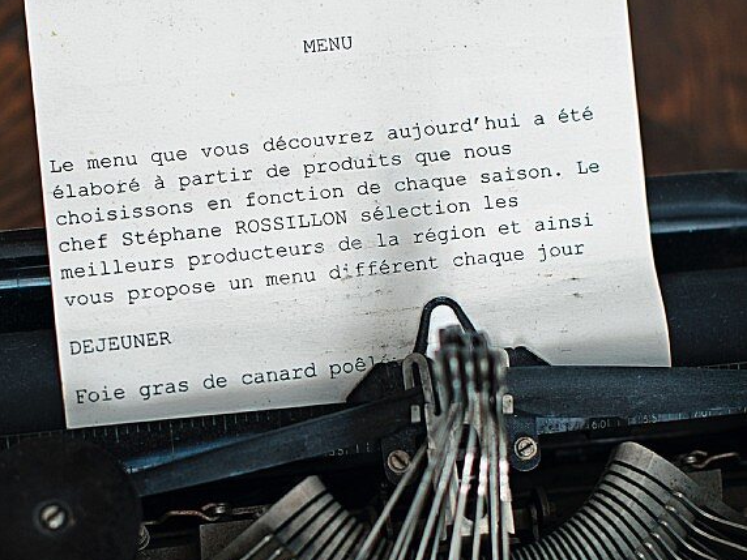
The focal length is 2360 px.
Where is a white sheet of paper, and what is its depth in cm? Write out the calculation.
Location: (332, 144)
Edges: (45, 184), (631, 103)
Apparent size = √((631 - 45)² + (184 - 103)²) = 592 px
True size ≈ 14.7 cm
Depth = focal length × true size / apparent size = 2360 × 14.7 / 592 = 58.6 cm
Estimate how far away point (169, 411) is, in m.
0.580
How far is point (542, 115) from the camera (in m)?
0.591
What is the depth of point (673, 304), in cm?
59.9
